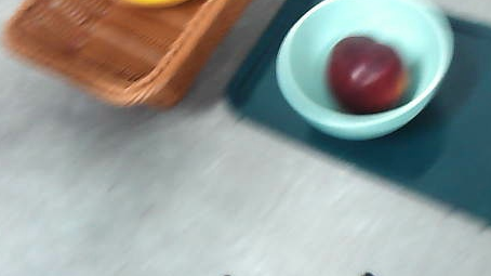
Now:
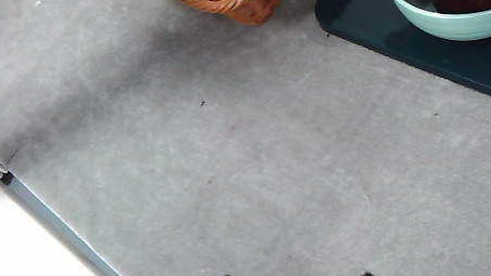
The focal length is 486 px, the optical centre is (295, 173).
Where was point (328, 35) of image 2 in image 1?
[236, 122]
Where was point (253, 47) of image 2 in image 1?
[163, 131]
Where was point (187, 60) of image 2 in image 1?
[95, 142]
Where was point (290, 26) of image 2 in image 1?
[200, 112]
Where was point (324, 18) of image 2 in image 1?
[233, 106]
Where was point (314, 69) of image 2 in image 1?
[224, 156]
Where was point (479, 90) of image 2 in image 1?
[375, 179]
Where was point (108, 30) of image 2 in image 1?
[8, 109]
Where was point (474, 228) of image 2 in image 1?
out of view
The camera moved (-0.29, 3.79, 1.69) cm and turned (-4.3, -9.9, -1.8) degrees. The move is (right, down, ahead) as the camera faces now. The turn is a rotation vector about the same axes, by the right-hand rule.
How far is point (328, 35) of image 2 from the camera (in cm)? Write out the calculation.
Match in image 1: (236, 122)
Lens distortion: small
With the camera's turn undone = (236, 122) rotated by (4.3, 9.9, 1.8) degrees = (322, 85)
Parallax in y = 85 - 35 = 50 px
Pixels from centre = 85 - 173 = -88 px
Depth = (focal length × move down - pixels from centre × move ahead) / parallax = (486 × 3.79 - (-88) × 1.69) / 50 = (1841.94 - (-148.72)) / 50 = 1990.66 / 50 = 39.8 cm
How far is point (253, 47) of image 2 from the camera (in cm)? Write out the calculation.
Match in image 1: (163, 131)
Lens distortion: small
With the camera's turn undone = (163, 131) rotated by (4.3, 9.9, 1.8) degrees = (251, 93)
Parallax in y = 93 - 47 = 46 px
Pixels from centre = 93 - 173 = -80 px
Depth = (focal length × move down - pixels from centre × move ahead) / parallax = (486 × 3.79 - (-80) × 1.69) / 46 = (1841.94 - (-135.2)) / 46 = 1977.14 / 46 = 43.0 cm
